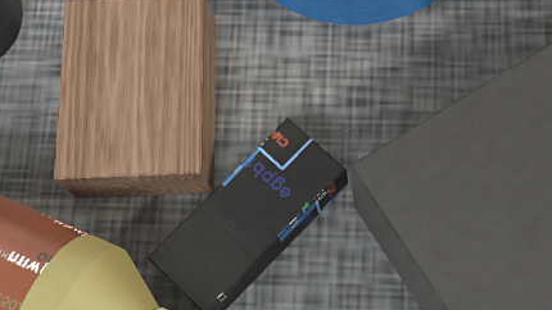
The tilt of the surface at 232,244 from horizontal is 0°.
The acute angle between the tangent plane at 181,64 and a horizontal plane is 0°.
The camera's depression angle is 70°.
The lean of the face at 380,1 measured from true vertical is 0°.
